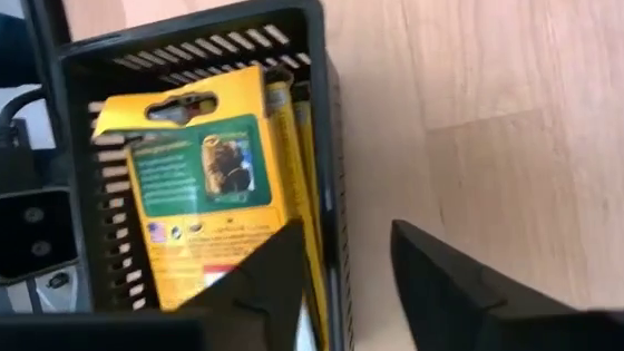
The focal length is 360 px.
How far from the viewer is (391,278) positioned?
0.15 metres

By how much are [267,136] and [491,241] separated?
0.09m

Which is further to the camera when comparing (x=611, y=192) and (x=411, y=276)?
(x=611, y=192)

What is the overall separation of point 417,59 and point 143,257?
136mm

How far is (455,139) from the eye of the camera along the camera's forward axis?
138mm

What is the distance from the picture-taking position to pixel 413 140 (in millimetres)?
144

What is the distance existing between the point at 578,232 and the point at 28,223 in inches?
9.79

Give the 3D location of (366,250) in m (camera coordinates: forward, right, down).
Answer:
(0.157, 0.024, 0.032)

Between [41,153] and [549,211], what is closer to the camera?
[549,211]

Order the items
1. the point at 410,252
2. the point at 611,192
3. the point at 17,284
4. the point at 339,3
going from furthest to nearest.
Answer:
1. the point at 17,284
2. the point at 339,3
3. the point at 611,192
4. the point at 410,252

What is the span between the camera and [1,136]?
7.68 inches

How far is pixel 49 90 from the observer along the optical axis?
0.21 m

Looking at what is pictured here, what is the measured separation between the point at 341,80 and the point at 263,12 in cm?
5.3

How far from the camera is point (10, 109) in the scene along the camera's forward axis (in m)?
0.21

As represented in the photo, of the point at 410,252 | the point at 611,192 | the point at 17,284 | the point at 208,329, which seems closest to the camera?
the point at 208,329

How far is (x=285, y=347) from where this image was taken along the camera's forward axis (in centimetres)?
7.6

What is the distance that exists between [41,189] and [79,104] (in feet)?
0.29

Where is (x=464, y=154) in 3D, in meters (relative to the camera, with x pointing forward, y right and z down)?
(0.137, 0.058, -0.008)

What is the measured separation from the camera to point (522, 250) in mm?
134

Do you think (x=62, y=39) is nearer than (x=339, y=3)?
No

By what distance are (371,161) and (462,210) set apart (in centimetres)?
4.1

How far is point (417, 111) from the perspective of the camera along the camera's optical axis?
0.14 meters

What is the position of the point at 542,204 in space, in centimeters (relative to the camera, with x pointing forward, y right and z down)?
(12.9, 8.4, 1.1)
